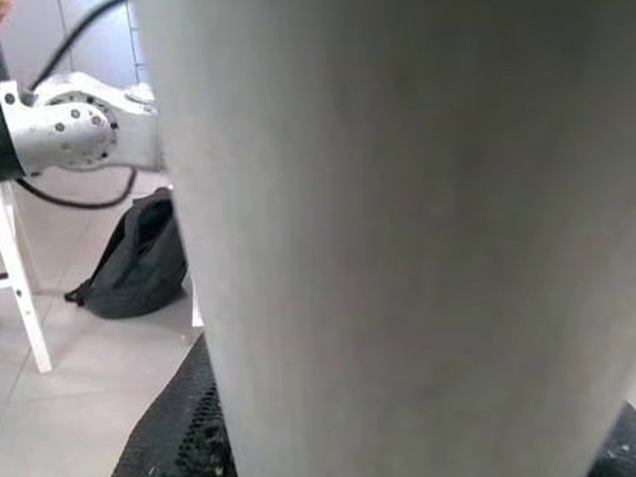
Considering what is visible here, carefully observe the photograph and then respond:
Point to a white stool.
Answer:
(16,279)

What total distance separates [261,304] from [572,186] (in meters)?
0.03

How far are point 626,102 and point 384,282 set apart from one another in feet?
0.07

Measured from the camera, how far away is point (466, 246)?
0.04 metres

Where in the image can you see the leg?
[429,243]

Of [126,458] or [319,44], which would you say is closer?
[319,44]

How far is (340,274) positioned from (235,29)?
2.1 cm

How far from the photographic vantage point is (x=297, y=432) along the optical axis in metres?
0.05

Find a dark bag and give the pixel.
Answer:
(145, 268)

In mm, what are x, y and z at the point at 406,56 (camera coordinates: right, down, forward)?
(6, -13, 36)

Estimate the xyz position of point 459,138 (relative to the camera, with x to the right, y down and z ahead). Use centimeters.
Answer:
(1.0, -0.7, 3.8)

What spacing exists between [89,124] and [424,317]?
13.04 inches

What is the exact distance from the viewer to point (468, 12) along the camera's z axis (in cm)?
3.5

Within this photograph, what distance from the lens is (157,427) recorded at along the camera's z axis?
0.06 metres

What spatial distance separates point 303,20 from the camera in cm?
3.7

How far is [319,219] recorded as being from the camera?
0.04 m

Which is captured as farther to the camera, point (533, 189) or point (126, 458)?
point (126, 458)

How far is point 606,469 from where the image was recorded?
61 millimetres

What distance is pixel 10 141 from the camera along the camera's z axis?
1.036ft
